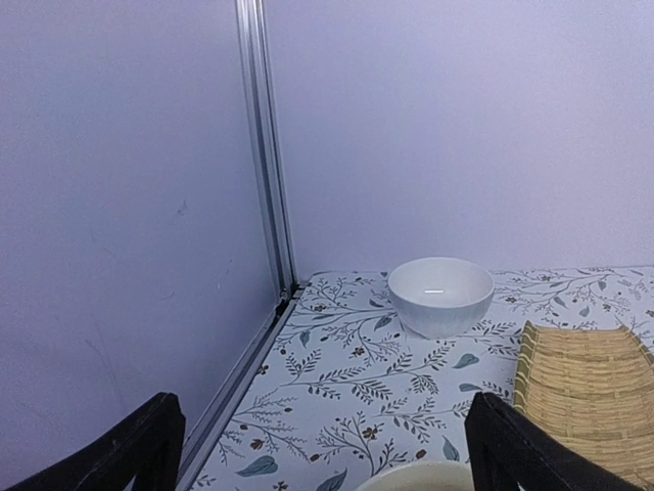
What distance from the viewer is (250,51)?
1.470ft

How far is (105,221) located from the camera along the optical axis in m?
0.240

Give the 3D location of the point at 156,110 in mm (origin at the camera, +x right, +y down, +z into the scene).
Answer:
(-160, -124, 293)

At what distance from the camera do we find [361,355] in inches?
14.30

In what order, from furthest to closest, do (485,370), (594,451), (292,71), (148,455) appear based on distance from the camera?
(292,71), (485,370), (594,451), (148,455)

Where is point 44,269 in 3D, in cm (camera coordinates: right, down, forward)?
(-18.9, 2.0, 18.3)

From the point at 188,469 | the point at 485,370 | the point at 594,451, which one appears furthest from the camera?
the point at 485,370

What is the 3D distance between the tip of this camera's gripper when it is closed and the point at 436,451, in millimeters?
202

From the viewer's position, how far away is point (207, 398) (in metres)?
0.356

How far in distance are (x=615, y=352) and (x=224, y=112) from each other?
1.730 ft

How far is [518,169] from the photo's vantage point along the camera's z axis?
43.9 centimetres

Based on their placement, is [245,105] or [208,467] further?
[245,105]

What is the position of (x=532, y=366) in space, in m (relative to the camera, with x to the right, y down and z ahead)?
(0.191, 0.115, 0.265)

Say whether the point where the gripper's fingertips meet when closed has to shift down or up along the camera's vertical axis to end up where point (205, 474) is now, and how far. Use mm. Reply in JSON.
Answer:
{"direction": "down", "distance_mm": 139}

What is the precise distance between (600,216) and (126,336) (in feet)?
2.077

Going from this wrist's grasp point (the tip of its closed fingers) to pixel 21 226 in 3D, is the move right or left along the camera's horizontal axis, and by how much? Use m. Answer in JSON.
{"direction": "left", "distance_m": 0.195}

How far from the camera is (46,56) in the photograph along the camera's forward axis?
6.59 inches

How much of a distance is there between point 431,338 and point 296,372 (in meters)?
0.151

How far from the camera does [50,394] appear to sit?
0.570 ft

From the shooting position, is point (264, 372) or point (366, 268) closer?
point (264, 372)

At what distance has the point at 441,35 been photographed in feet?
1.316

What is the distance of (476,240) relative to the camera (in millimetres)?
491

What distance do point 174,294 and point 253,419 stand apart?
14.4 centimetres

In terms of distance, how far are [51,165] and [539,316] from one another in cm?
51.6

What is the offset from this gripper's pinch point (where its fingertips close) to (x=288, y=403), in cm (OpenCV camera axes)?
(-3.4, 10.3, 21.3)

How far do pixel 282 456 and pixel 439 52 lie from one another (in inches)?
19.76
